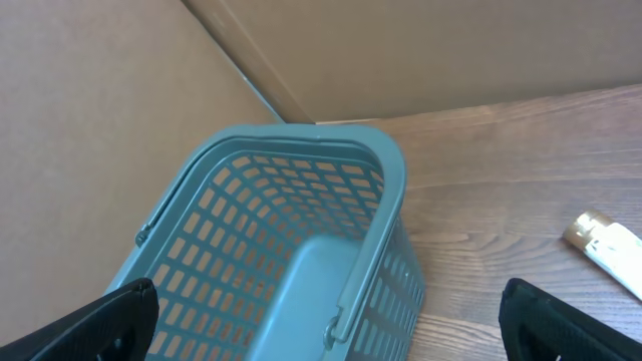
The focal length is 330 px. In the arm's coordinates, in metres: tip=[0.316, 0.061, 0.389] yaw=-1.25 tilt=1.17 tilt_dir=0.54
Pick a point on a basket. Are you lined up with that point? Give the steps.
Basket: pixel (391, 202)
Spot straight below the gripper: below the image
Error right in the image ≈ 0.000 m
Error up in the image ≈ 0.104 m
Image right, in the arm's axes = (cos(yaw), sin(yaw)) = (cos(-1.25), sin(-1.25)) = (0.315, -0.949)
Image up, in the arm's axes = (-sin(yaw), cos(yaw)) = (0.949, 0.315)
Move = error right * image right + error up * image up = 0.000 * (0.315, -0.949) + 0.104 * (0.949, 0.315) = (0.099, 0.033) m
New position = tip + move = (0.316, 0.061) + (0.099, 0.033) = (0.415, 0.094) m
Distance to move = sqrt(0.099^2 + 0.033^2) = 0.104 m
Lined up (within 0.02 m)? 0.104 >= 0.02, so no
